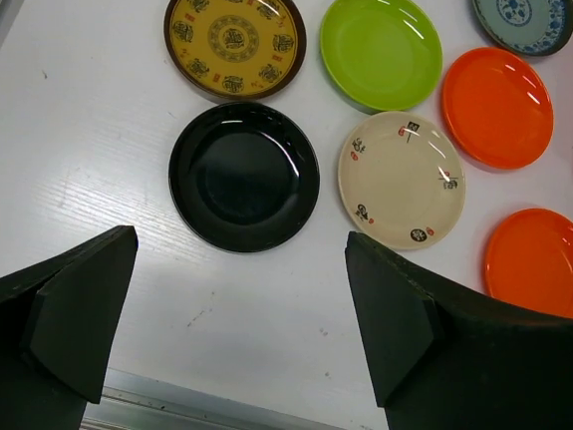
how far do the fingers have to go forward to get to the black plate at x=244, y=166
19.2 centimetres along the approach axis.
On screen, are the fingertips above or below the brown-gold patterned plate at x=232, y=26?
The fingertips appear below the brown-gold patterned plate at x=232, y=26 in the frame.
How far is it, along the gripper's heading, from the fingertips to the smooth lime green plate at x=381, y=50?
Around 33.5 centimetres to go.
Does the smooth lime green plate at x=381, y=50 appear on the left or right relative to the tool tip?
Should be right.
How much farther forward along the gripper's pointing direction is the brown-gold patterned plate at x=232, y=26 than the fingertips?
32.5 centimetres from the fingertips.
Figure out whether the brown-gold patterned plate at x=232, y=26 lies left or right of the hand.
My answer: left.
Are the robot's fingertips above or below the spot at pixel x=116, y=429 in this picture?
In the picture, the robot's fingertips are above the spot at pixel x=116, y=429.
